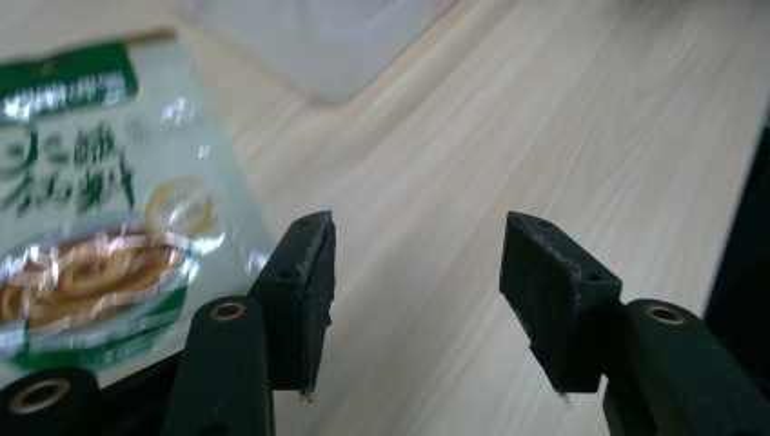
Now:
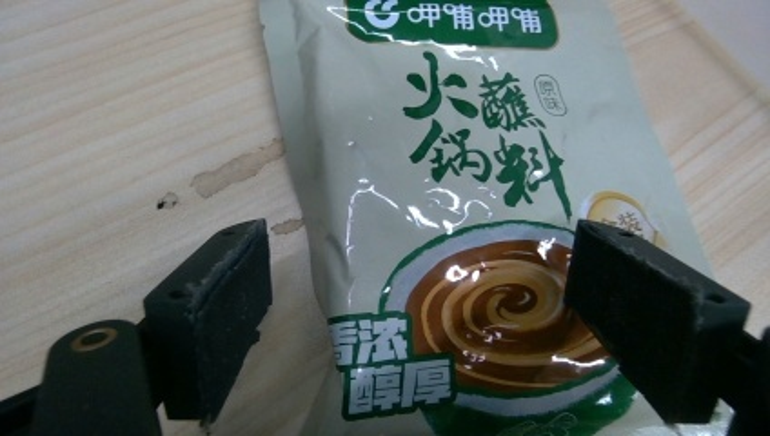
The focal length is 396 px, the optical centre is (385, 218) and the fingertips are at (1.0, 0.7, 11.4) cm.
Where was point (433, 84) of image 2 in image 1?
[31, 148]
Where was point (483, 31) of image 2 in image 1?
[74, 98]
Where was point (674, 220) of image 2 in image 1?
[231, 186]
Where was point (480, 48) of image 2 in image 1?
[76, 111]
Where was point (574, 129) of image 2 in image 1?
[153, 145]
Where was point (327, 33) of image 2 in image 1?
out of view
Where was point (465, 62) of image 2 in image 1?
[65, 125]
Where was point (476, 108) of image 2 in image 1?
[69, 154]
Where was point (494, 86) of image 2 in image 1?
[88, 135]
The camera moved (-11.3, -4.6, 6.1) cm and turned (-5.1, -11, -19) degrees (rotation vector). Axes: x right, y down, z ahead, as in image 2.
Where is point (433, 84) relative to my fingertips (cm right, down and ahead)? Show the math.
Same point in image 1: (31, 148)
Lens distortion: small
With the camera's turn undone = (31, 148) rotated by (5.1, 11, 19) degrees = (181, 33)
Disparity in x = 181 - 433 = -252 px
Pixels from centre = 181 - 385 = -204 px
Depth = (focal length * move right - pixels from centre * move ahead) / disparity = (396 * (-11.3) - (-204) * 6.1) / (-252) = (-4474.8 - (-1244.4)) / (-252) = -3230.4 / (-252) = 12.8 cm
Right of the camera = (x - centre x) * depth / focal length = (433 - 385) * 12.8 / 396 = 1.6 cm
Down from the camera = (y - centre y) * depth / focal length = (84 - 218) * 12.8 / 396 = -4.3 cm
Offset = (right, down, depth) - fingertips = (1.6, -4.3, 12.8) - (1.0, 0.7, 11.4) = (0.6, -5.0, 1.4) cm
If I closed now, would that point be between the fingertips? no
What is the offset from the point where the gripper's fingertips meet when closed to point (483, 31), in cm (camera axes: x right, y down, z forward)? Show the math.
Same point in image 1: (74, 98)
Lens distortion: small
With the camera's turn undone = (74, 98) rotated by (5.1, 11, 19) degrees = (226, -3)
Disparity in x = 226 - 483 = -257 px
Pixels from centre = 226 - 385 = -159 px
Depth = (focal length * move right - pixels from centre * move ahead) / disparity = (396 * (-11.3) - (-159) * 6.1) / (-257) = (-4474.8 - (-969.9)) / (-257) = -3504.9 / (-257) = 13.6 cm
Right of the camera = (x - centre x) * depth / focal length = (483 - 385) * 13.6 / 396 = 3.4 cm
Down from the camera = (y - centre y) * depth / focal length = (31 - 218) * 13.6 / 396 = -6.4 cm
Offset = (right, down, depth) - fingertips = (3.4, -6.4, 13.6) - (1.0, 0.7, 11.4) = (2.4, -7.1, 2.2) cm
If I closed now, would that point be between the fingertips? no
